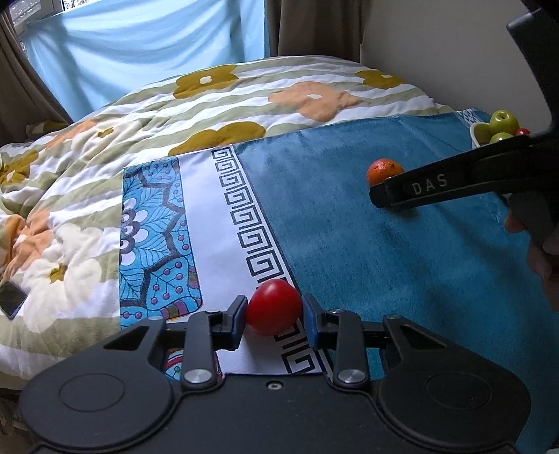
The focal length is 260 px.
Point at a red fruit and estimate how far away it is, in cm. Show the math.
Position in the image: (274, 306)
Endpoints: (253, 329), (293, 287)
Span in the image = √((293 − 253)² + (329 − 287)²) = 58 px
Physical span ≈ 3.2 cm
Depth = focal length × physical span ÷ span in the image = 260 × 3.2 ÷ 58 = 14.3 cm
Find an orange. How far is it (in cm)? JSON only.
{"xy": [381, 169], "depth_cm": 20.6}
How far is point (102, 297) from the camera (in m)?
0.368
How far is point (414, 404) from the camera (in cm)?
4.6
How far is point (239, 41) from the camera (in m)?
1.127
